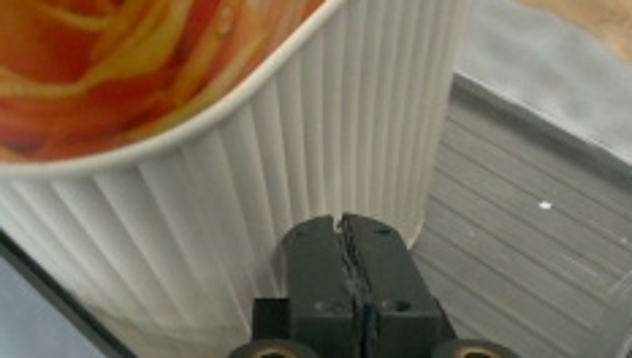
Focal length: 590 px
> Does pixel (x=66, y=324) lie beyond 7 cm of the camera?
yep
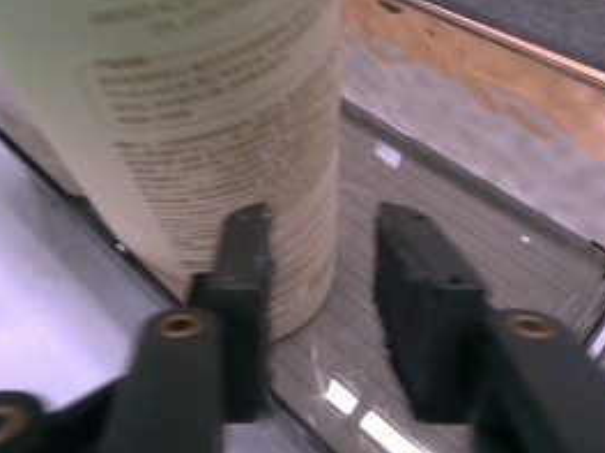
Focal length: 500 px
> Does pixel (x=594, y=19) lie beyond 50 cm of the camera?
yep
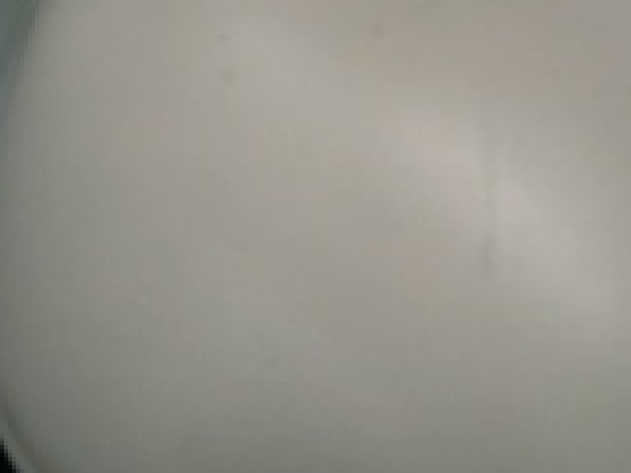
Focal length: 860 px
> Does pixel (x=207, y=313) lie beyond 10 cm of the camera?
nope
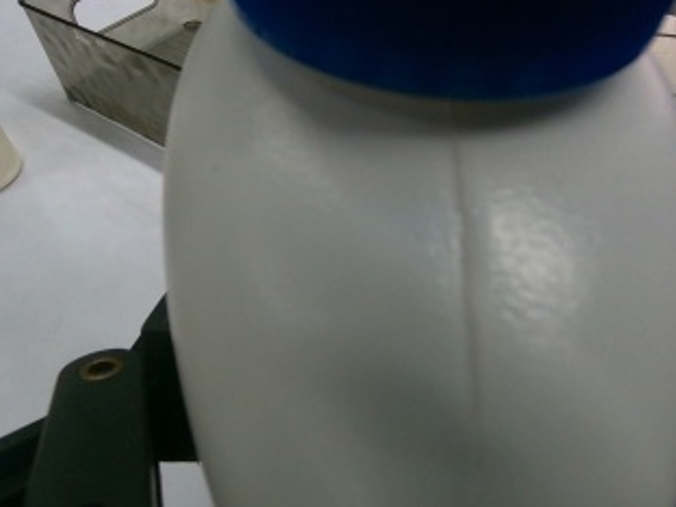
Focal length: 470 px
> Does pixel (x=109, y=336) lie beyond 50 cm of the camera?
nope
